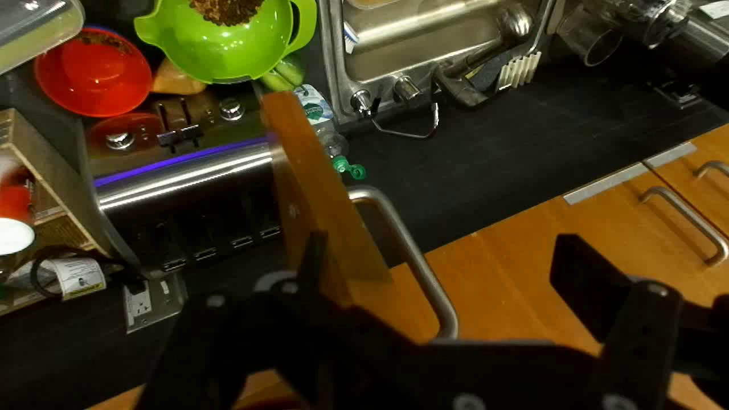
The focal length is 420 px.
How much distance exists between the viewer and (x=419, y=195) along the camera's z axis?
3.093 ft

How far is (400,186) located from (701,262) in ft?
1.885

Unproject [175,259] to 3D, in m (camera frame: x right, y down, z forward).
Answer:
(-0.349, 0.100, 0.768)

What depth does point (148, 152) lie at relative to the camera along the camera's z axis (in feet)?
2.142

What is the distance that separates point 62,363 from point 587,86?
1.339m

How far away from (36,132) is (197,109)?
0.888ft

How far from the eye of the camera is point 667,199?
51.2 centimetres

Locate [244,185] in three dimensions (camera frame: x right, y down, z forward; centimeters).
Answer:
(-20.0, -3.3, 69.4)

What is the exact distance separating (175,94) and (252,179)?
0.649 feet

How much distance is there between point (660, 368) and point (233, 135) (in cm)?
67.5

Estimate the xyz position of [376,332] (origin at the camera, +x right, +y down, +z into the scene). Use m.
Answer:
(0.003, 0.027, 0.090)

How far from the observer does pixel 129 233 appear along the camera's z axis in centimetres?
66.7

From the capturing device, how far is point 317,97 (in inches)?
31.61

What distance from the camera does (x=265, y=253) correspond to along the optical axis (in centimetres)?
86.0

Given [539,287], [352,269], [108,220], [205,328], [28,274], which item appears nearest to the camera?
[205,328]

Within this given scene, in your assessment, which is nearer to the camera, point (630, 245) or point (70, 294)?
point (630, 245)

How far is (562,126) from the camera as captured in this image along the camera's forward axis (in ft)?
3.429

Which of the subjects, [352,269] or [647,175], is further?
[647,175]

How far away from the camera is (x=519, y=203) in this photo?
928 mm

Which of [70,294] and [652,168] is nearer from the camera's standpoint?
[652,168]

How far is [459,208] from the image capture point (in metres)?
0.924

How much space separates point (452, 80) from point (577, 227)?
544 millimetres

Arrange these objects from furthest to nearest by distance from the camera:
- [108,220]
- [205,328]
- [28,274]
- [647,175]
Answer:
[28,274]
[108,220]
[647,175]
[205,328]
